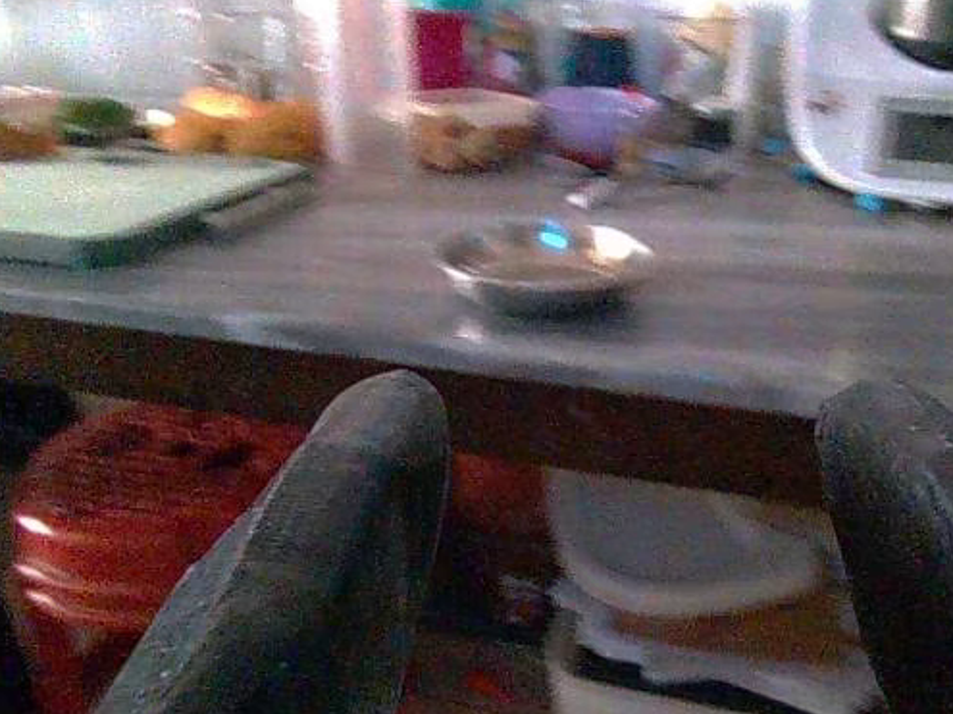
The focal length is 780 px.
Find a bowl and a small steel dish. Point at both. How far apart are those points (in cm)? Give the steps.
Bowl: pixel (590, 120), depth ~ 78.0 cm
Small steel dish: pixel (543, 264), depth ~ 50.3 cm
Gap in the image plane ~ 18.5 cm
Depth gap = 78.0 - 50.3 = 27.7 cm
Straight-line distance = sqrt(gap in the image plane**2 + depth gap**2) = sqrt(18.5**2 + 27.7**2) = 33.3 cm
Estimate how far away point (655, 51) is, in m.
0.907
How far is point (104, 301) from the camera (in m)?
0.449
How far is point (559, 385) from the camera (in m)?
0.378
